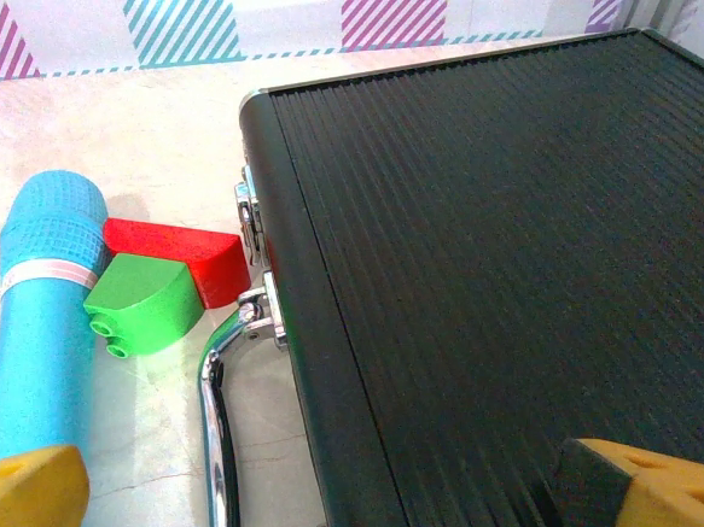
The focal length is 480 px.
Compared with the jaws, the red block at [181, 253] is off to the left.
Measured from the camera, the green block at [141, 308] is 183 mm away.
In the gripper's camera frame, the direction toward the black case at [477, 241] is up.
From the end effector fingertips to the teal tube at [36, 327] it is 128 mm.
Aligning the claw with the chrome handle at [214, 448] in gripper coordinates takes 37 mm left and 50 mm down.
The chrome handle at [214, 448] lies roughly 84 mm from the fingertips.
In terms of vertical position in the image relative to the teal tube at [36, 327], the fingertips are further down.
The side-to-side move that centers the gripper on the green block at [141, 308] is 68 mm left.
